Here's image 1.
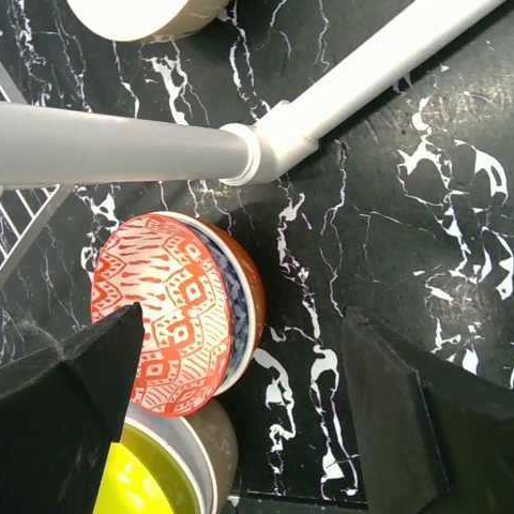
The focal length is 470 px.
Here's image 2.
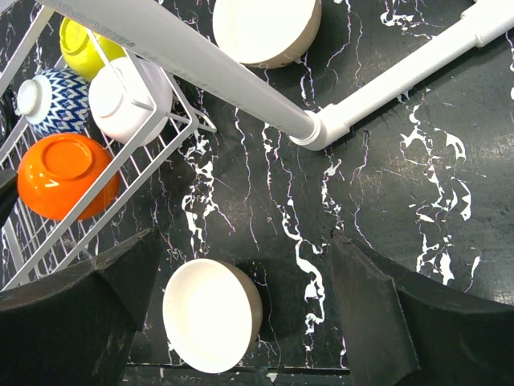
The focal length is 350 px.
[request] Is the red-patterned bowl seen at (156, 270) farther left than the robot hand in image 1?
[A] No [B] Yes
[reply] [B]
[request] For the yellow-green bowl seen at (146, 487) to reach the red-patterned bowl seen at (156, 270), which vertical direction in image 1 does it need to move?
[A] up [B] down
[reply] [A]
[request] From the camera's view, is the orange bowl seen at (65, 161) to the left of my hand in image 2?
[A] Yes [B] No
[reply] [A]
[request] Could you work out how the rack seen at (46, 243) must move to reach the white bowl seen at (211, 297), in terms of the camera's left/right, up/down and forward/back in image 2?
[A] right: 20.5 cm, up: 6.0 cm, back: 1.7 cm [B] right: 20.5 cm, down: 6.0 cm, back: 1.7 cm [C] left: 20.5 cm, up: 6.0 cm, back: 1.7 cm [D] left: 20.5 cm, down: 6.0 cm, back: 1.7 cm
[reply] [B]
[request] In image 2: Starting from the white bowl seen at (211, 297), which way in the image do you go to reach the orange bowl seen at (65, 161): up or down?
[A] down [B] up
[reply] [B]
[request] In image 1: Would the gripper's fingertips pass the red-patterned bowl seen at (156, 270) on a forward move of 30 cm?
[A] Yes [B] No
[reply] [A]
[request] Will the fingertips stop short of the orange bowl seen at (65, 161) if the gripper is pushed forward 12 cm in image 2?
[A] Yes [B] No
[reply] [A]
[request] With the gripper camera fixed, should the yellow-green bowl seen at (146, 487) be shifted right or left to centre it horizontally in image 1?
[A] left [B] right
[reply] [B]
